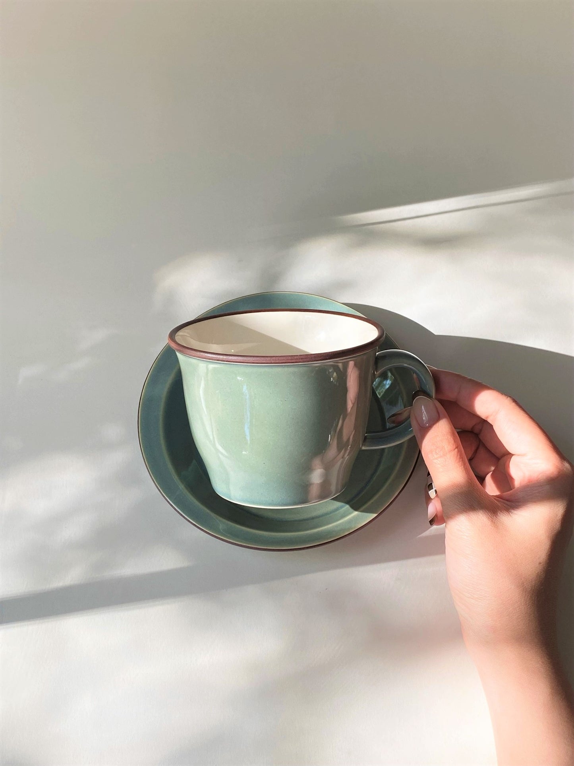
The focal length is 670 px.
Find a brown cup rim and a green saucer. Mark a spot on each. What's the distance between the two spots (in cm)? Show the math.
Brown cup rim: pixel (276, 357), depth ≈ 29.6 cm
Green saucer: pixel (243, 520), depth ≈ 36.3 cm
Gap across the image ≈ 8.7 cm
Depth gap = 36.3 − 29.6 = 6.7 cm
Distance = √(gap across the image² + depth gap²) = √(8.7² + 6.7²) = 11.0 cm
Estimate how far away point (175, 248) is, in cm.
39.3
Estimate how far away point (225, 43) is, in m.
0.39
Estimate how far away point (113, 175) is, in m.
0.39
